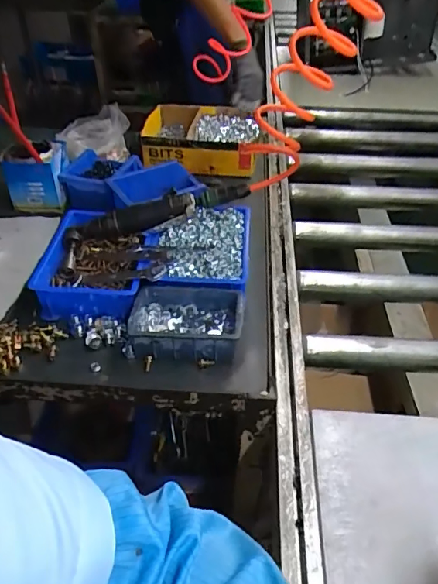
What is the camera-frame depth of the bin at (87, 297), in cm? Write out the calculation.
Edge pixels: (27, 282), (139, 282)
Real size parallel to the image plane ≈ 16.9 cm
Size in the image = 139 - 27 = 112 px
Focal length ≈ 470 px
Depth = focal length × real size / size in the image = 470 × 16.9 / 112 = 70.9 cm
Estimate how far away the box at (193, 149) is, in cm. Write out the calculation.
Edge pixels: (141, 151), (255, 158)
Real size parallel to the image plane ≈ 25.2 cm
Size in the image = √((255 - 141)² + (158 - 151)²) = 114 px
Depth = focal length × real size / size in the image = 470 × 25.2 / 114 = 103.9 cm
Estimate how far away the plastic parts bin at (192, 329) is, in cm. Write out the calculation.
Edge pixels: (128, 319), (242, 326)
Real size parallel to the image plane ≈ 15.4 cm
Size in the image = √((242 - 128)² + (326 - 319)²) = 114 px
Depth = focal length × real size / size in the image = 470 × 15.4 / 114 = 63.5 cm
